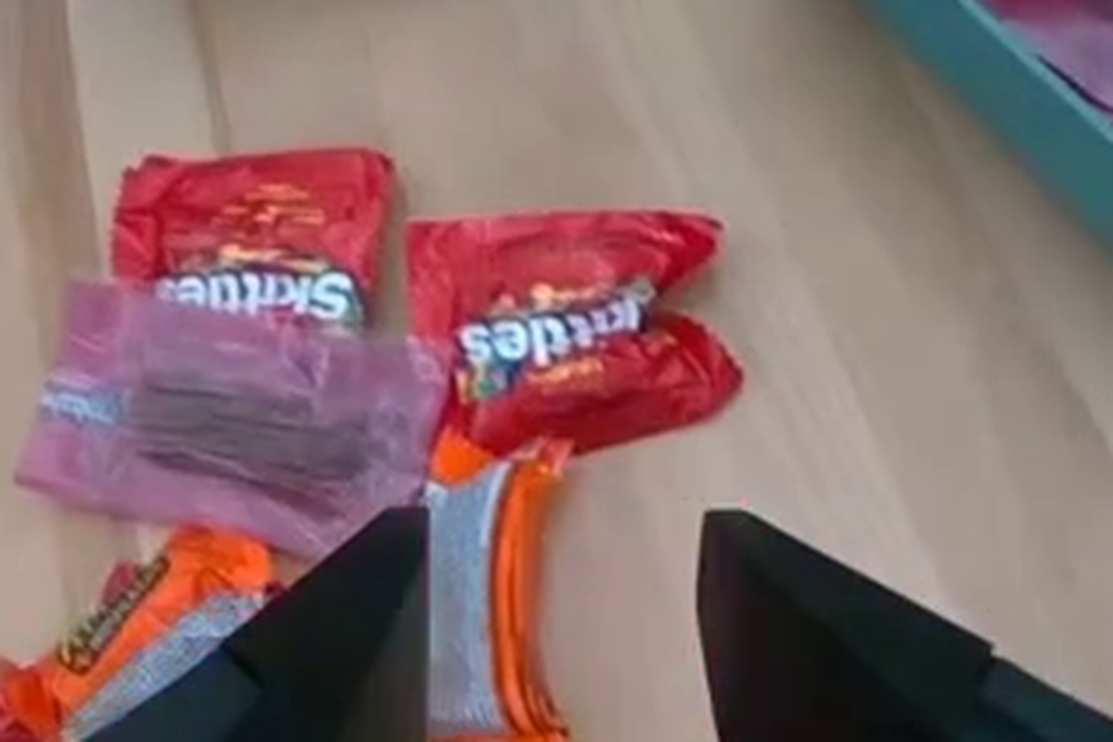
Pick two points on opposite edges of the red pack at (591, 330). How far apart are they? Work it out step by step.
Actual size ≈ 6.7 cm
Endpoints: (436, 339), (698, 324)
Apparent size = √((698 - 436)² + (339 - 324)²) = 262 px
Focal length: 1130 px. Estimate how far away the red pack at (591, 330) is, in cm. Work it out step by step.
Depth = focal length · actual size / apparent size = 1130 · 6.7 / 262 = 28.9 cm
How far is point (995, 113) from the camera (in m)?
0.28
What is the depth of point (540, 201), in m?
0.32
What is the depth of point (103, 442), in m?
0.31
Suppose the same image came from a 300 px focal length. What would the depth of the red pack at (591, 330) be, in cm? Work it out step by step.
Depth = focal length · actual size / apparent size = 300 · 6.7 / 262 = 7.7 cm
